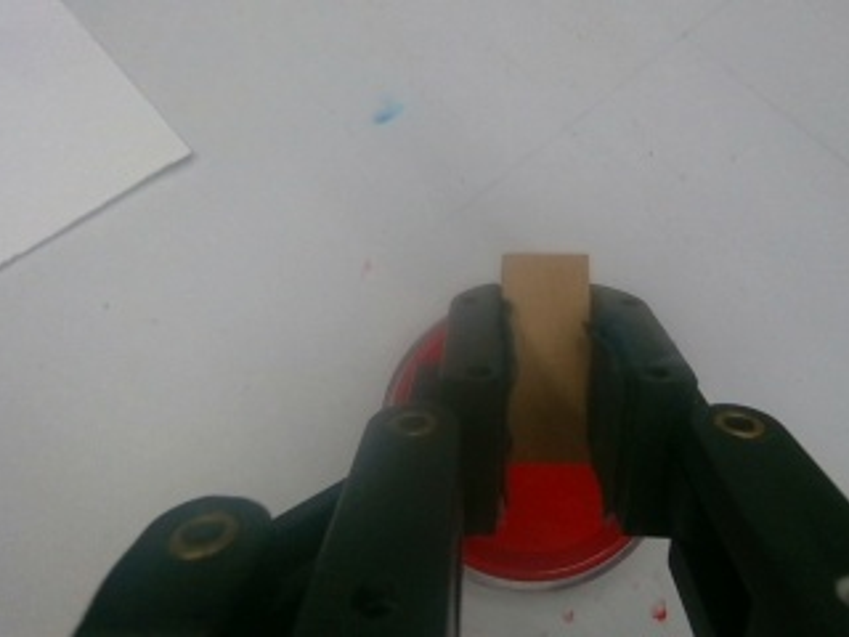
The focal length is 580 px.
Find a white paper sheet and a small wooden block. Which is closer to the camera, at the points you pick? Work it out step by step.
White paper sheet: at (54, 136), depth: about 18.8 cm
Small wooden block: at (542, 277), depth: about 10.5 cm
Comparison: 10.5 < 18.8
Closer to the camera: small wooden block
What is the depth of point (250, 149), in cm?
19.3
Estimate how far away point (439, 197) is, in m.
0.194
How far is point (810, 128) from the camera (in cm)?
22.1
